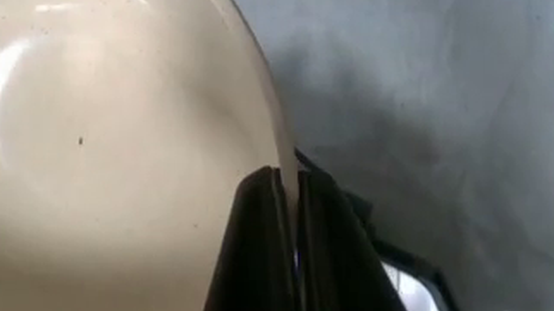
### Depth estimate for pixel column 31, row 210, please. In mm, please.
~175 mm

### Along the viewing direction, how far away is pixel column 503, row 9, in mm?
~664 mm

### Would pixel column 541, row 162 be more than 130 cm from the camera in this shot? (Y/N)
N

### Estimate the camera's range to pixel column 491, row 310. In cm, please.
~69.5 cm

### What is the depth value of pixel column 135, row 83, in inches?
~6.4 in

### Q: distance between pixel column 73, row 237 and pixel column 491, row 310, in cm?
~63.7 cm

